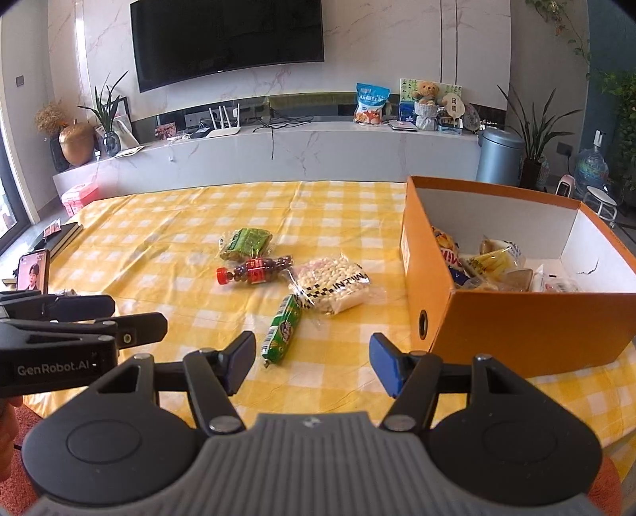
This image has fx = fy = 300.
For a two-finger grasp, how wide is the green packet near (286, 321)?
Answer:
0.024 m
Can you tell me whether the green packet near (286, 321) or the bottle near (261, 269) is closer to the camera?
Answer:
The green packet
